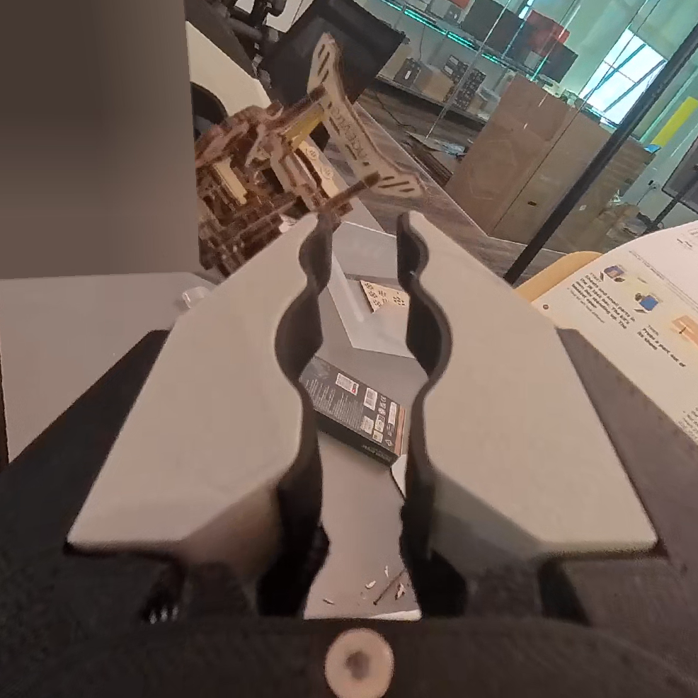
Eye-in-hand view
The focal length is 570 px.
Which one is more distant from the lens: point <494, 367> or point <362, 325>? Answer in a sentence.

Comparing point <362, 325> and point <494, 367>, the more distant object is point <362, 325>.

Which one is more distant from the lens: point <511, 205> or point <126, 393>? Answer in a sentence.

Comparing point <126, 393> and point <511, 205>, the more distant object is point <511, 205>.

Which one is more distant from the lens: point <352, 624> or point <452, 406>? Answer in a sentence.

Comparing point <452, 406> and point <352, 624>, the more distant object is point <452, 406>.

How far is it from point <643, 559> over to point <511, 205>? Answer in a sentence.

The actual distance between point <643, 559> and point <511, 205> is close to 152 in.

